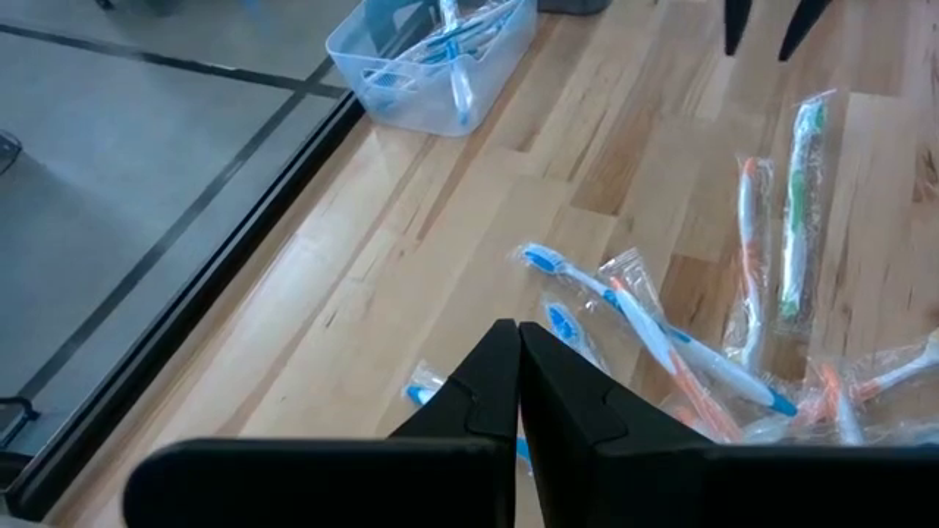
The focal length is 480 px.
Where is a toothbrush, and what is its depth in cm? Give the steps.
Pixel: (572, 330)
Edge pixels: (546, 306), (607, 368)
Span in pixels = sqrt((607 - 546)^2 + (368 - 306)^2) = 87 px
Physical span ≈ 5.4 cm
Depth = focal length * physical span / span in pixels = 480 * 5.4 / 87 = 29.8 cm
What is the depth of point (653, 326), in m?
0.280
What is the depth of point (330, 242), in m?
0.396
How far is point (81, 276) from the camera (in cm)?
173.2
